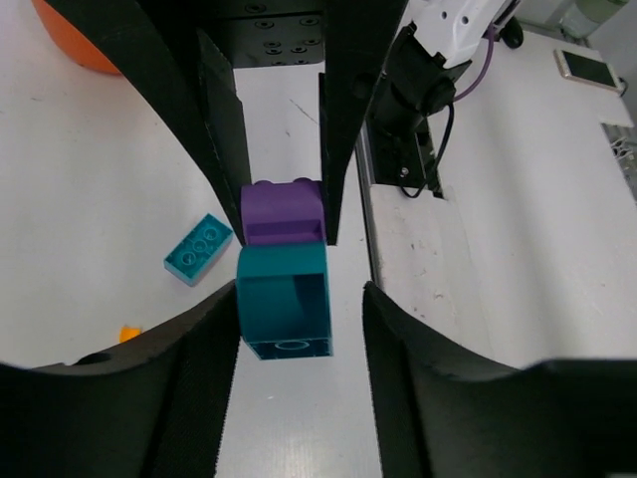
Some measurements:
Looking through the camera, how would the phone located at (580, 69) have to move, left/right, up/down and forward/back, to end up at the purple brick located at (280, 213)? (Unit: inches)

21.4 inches to the left, 13.2 inches down, 24.5 inches back

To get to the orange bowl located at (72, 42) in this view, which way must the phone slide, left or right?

left

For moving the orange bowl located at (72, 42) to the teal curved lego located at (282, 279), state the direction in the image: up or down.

down

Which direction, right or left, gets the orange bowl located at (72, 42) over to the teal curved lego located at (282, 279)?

right

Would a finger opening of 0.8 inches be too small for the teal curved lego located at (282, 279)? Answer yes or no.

yes

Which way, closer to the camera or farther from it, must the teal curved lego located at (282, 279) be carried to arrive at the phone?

farther

